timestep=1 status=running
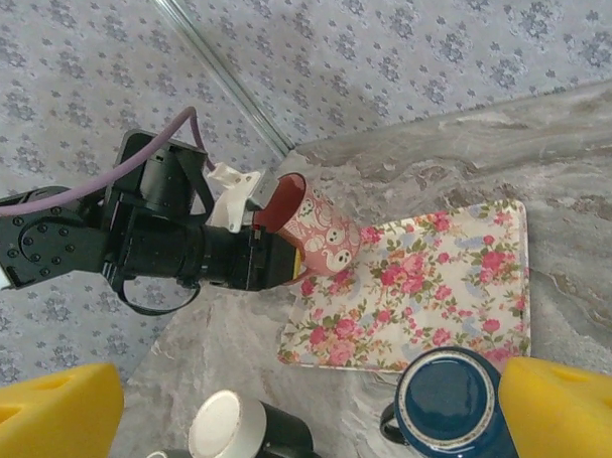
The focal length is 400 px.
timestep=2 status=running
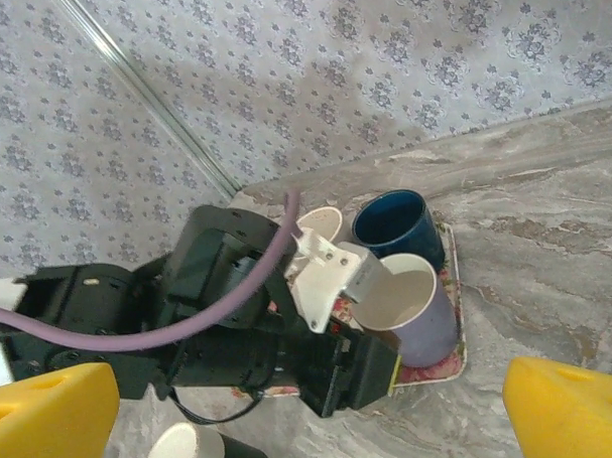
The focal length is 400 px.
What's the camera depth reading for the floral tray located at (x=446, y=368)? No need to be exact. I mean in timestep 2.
Maybe 38 cm.
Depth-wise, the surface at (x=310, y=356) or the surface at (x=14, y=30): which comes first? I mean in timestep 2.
The surface at (x=310, y=356).
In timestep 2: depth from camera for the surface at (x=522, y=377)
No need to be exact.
It's roughly 9 cm from the lens.
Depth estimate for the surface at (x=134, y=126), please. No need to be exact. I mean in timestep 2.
I'd say 86 cm.
